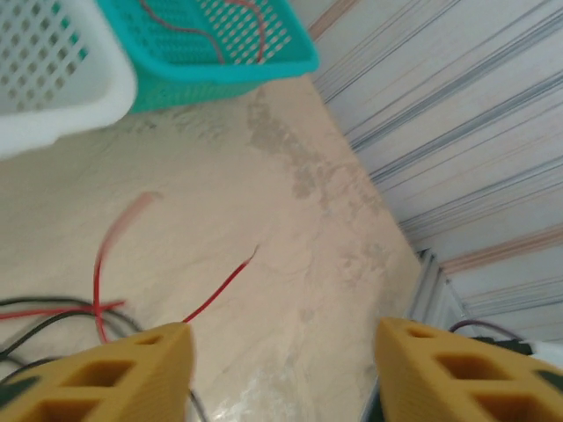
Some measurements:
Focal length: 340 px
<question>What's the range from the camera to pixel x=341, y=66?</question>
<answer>640 mm.</answer>
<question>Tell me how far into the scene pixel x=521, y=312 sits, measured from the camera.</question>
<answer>633 mm.</answer>
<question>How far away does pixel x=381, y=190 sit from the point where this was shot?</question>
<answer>687 mm.</answer>
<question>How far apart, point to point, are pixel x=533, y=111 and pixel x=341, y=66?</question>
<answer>320 mm.</answer>
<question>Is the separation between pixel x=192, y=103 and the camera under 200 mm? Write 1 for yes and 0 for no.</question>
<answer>0</answer>
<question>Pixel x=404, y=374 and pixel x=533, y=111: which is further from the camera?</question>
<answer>Pixel x=533, y=111.</answer>
